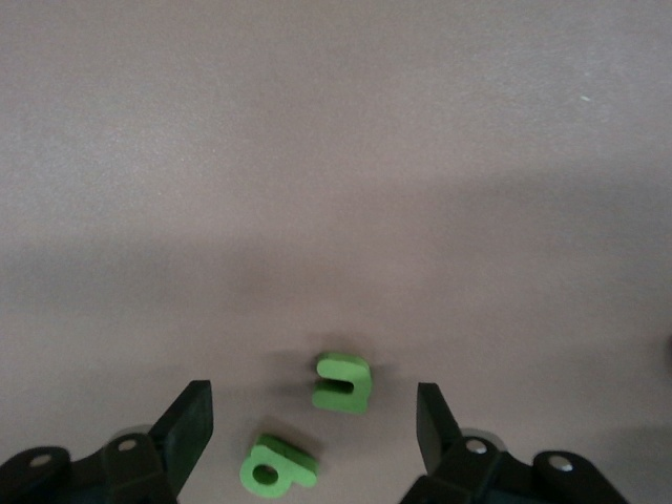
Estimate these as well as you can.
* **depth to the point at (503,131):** 6.2in
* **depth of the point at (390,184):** 6.4in
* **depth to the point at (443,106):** 6.2in
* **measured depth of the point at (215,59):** 6.1in
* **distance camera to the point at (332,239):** 6.6in
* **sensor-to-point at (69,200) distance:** 6.5in
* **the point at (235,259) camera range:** 6.7in
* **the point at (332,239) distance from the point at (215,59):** 3.3in
